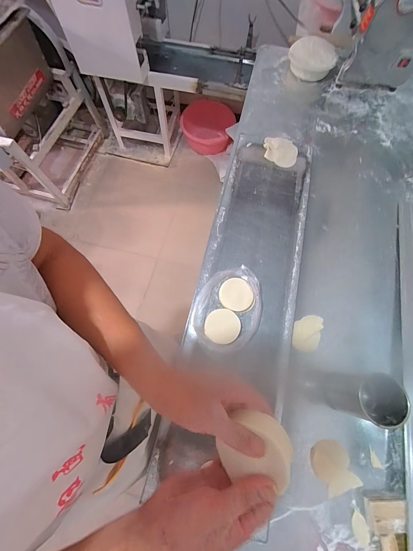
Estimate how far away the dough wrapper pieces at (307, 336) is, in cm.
64.7
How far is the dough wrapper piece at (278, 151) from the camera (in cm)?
83.7
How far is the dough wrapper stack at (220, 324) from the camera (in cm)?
62.1
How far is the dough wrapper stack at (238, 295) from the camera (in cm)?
64.7
